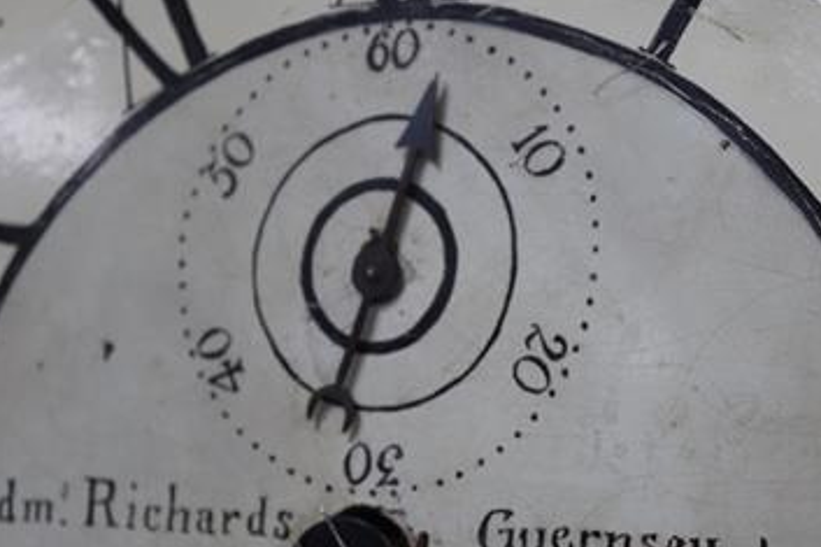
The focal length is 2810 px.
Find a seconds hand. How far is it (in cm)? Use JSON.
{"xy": [382, 259], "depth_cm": 42.6}
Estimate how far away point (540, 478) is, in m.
0.41
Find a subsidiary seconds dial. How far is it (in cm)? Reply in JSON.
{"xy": [443, 240], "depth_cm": 42.5}
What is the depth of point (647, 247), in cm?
40.8
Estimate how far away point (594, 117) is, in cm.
41.4
